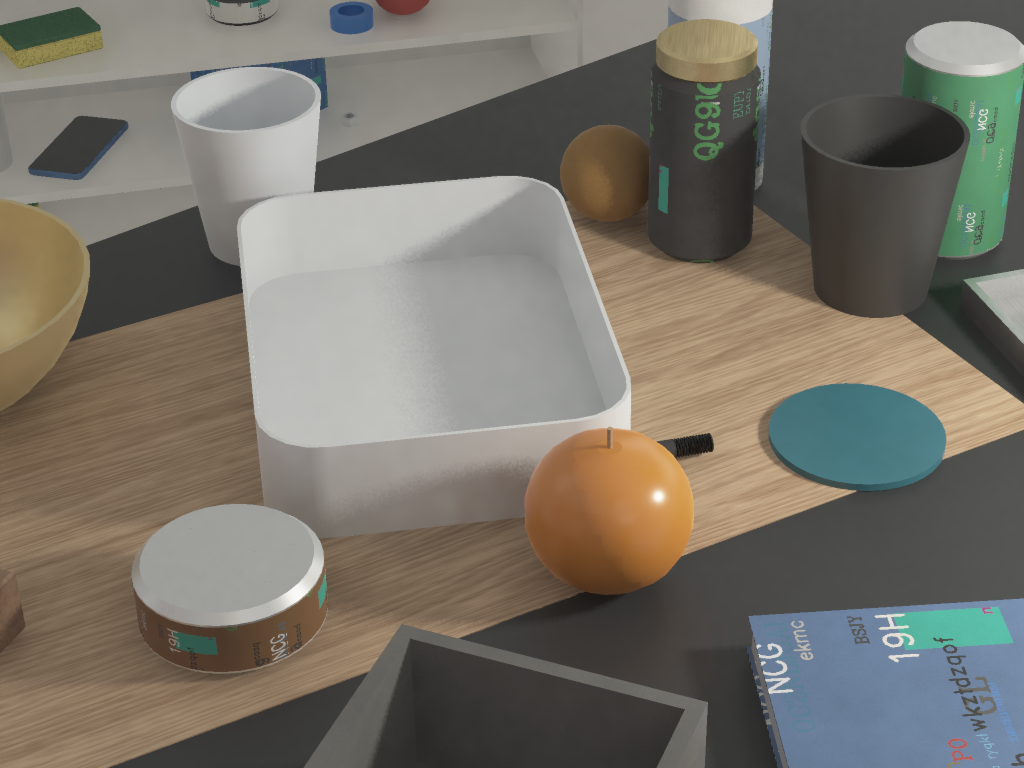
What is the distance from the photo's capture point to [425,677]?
2.719 feet

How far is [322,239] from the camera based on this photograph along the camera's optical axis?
1177 millimetres

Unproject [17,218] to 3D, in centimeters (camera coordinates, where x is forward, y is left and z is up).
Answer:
(112.7, 26.8, 9.0)

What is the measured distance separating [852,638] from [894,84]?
591 millimetres

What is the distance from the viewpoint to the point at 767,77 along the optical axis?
1.23m

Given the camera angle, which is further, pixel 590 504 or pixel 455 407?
pixel 455 407

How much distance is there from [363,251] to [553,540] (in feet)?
1.06

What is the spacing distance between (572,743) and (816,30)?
0.78 meters

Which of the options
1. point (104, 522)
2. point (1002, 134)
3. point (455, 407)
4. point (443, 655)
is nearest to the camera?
point (443, 655)

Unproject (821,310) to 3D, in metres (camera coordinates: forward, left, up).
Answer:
(1.149, -0.171, 0.041)

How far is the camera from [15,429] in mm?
1066

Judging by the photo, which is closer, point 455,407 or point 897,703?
point 897,703

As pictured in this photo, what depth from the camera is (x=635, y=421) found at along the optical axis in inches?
41.85

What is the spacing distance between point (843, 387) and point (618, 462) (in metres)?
0.21

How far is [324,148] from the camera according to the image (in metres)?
2.52

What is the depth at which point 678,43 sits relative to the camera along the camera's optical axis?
1138 millimetres

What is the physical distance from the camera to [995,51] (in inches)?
44.88

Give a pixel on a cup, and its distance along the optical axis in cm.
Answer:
(246, 156), 114.9 cm

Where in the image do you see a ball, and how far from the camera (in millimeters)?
(606,173), 1198 millimeters
